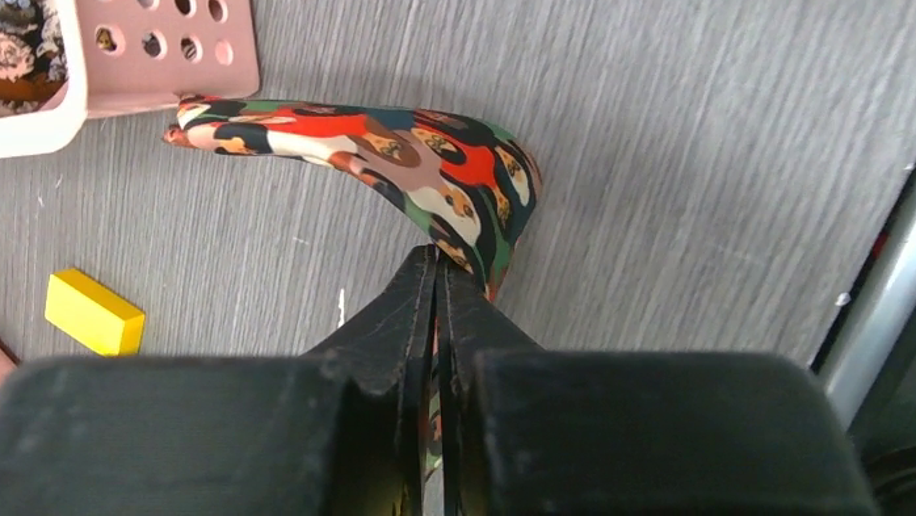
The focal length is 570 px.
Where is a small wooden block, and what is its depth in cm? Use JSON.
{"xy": [100, 319], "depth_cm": 26.3}
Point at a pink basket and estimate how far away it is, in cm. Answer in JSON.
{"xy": [185, 7], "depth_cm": 18.6}
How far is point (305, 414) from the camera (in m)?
0.034
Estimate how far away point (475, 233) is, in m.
0.135
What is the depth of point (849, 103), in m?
0.155
